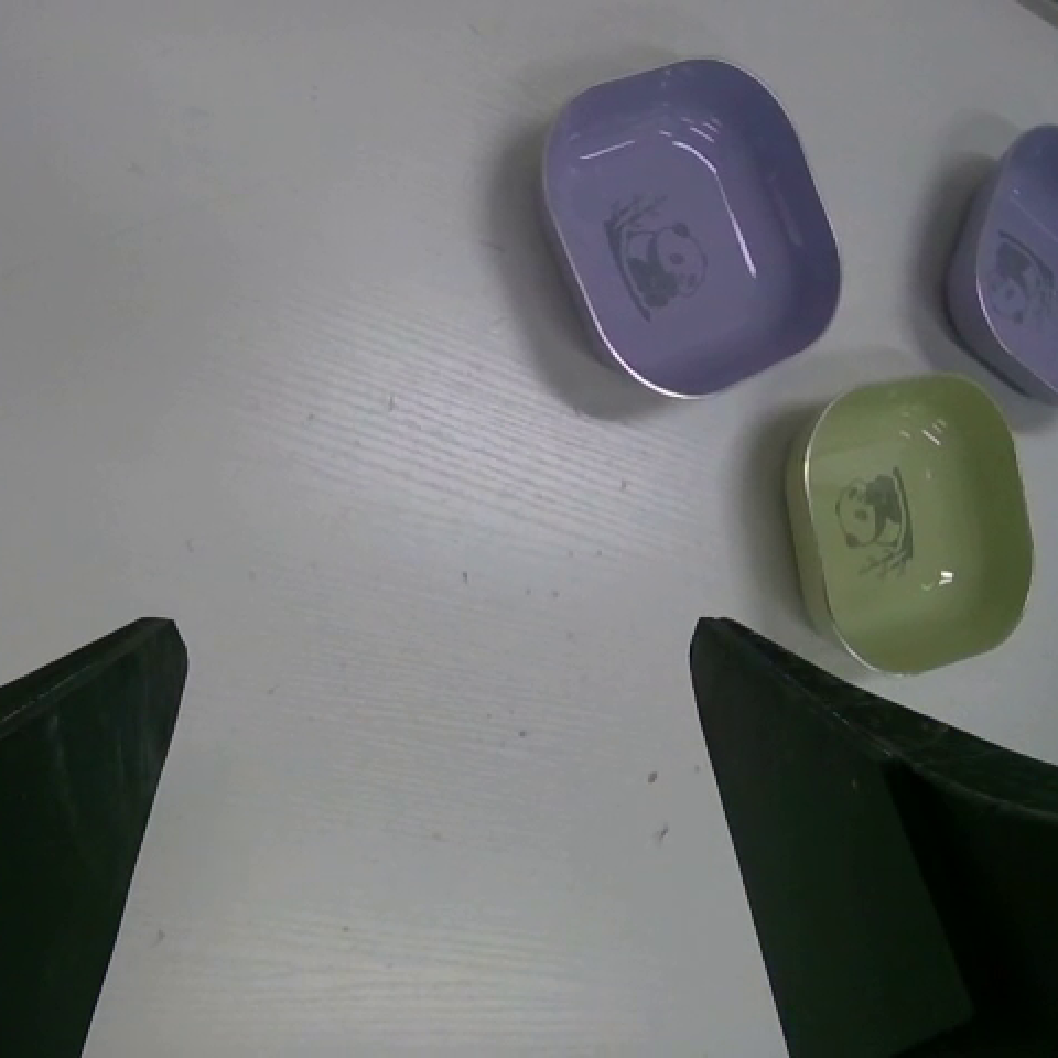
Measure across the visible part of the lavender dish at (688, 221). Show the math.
Actual size ≈ 14.3 cm
Opposite edges: (632, 75), (744, 376)
Size in the image = √((744 - 632)² + (376 - 75)²) = 321 px
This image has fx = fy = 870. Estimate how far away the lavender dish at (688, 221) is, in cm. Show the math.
Depth = focal length · actual size / size in the image = 870 · 14.3 / 321 = 38.8 cm
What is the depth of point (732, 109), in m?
0.403
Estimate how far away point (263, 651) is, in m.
0.339
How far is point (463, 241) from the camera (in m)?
0.377
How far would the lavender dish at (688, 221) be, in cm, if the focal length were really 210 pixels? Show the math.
Depth = focal length · actual size / size in the image = 210 · 14.3 / 321 = 9.4 cm
